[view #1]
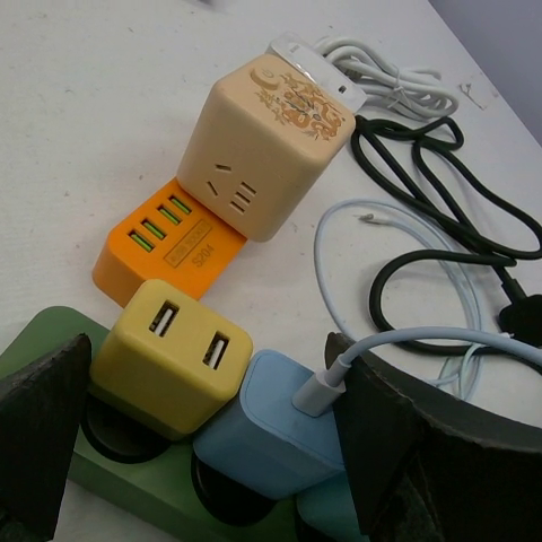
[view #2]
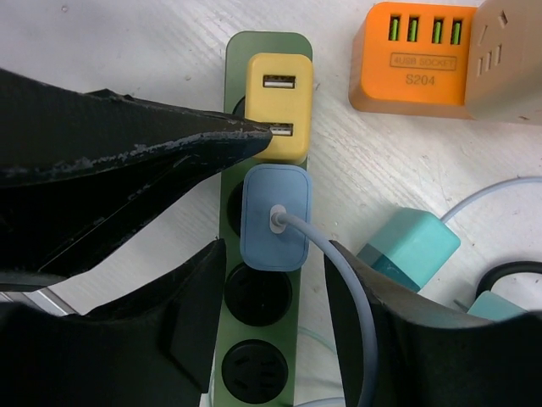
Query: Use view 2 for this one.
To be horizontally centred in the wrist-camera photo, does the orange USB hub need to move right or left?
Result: left
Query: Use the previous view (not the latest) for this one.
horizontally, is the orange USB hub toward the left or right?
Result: left
